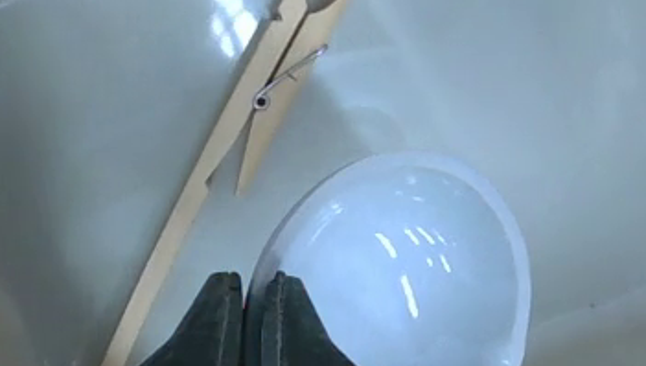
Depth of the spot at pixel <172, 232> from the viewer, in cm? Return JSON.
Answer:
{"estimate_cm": 24.4}
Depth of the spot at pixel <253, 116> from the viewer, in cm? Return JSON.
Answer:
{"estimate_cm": 24.1}
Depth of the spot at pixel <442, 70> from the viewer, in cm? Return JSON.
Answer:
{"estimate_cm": 25.1}
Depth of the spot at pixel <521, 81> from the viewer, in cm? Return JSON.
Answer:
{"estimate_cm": 25.7}
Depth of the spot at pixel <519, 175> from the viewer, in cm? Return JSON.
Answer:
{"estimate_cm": 26.4}
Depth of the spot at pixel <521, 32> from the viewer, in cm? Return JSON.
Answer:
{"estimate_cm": 25.4}
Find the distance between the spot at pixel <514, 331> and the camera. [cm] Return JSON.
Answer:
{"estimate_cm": 16.5}
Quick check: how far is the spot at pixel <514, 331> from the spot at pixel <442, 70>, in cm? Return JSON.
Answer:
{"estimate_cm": 10.8}
